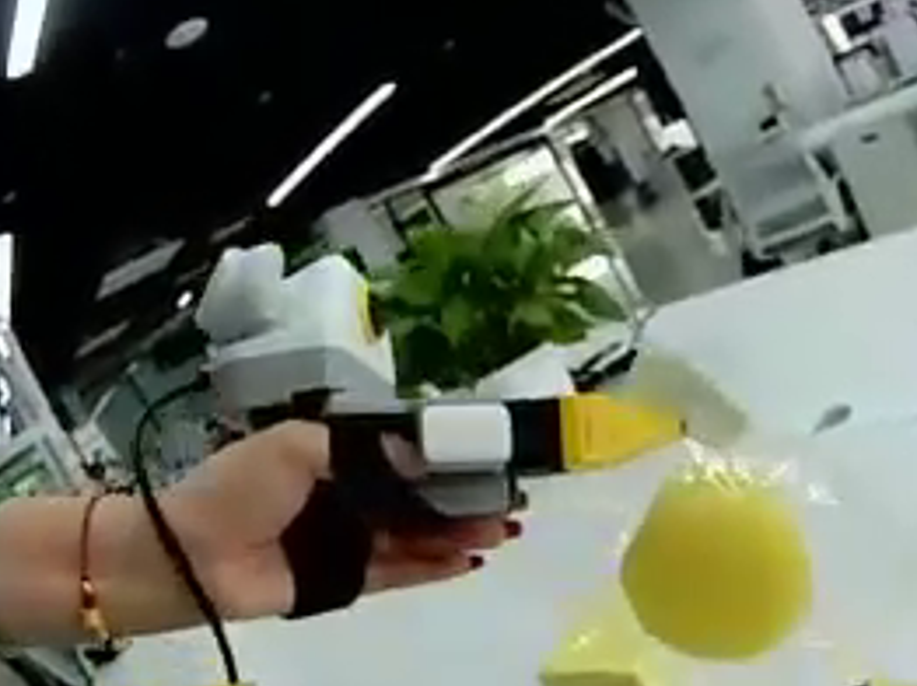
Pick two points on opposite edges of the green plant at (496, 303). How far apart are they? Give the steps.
True size ≈ 17.6 cm
Endpoints: (472, 230), (516, 360)
Apparent size = √((516 - 472)² + (360 - 230)²) = 137 px
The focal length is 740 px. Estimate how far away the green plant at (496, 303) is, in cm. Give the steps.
Distance = focal length · true size / apparent size = 740 · 17.6 / 137 = 95.1 cm
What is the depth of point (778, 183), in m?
3.451
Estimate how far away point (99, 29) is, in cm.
265.1
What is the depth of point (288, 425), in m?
0.261
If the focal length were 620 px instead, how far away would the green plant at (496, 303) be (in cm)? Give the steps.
Distance = focal length · true size / apparent size = 620 · 17.6 / 137 = 79.6 cm
